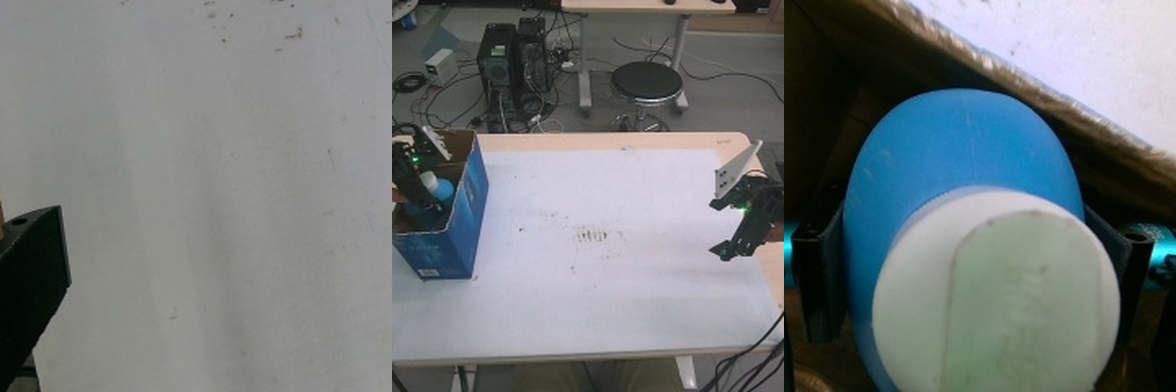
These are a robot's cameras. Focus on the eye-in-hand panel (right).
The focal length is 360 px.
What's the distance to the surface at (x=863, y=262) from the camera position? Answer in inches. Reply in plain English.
From the lens, the surface at (x=863, y=262) is about 3.1 in away.

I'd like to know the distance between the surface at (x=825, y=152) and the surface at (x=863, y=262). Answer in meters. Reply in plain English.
From the surface at (x=825, y=152) to the surface at (x=863, y=262) it is 0.155 m.

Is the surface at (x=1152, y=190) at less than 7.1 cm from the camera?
nope

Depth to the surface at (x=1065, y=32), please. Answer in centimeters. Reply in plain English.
The range from the camera to the surface at (x=1065, y=32) is 24.5 cm.

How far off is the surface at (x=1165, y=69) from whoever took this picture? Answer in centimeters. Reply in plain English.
The distance from the camera to the surface at (x=1165, y=69) is 25.7 cm.

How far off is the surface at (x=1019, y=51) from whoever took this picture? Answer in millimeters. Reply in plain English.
The distance from the camera to the surface at (x=1019, y=51) is 243 mm.

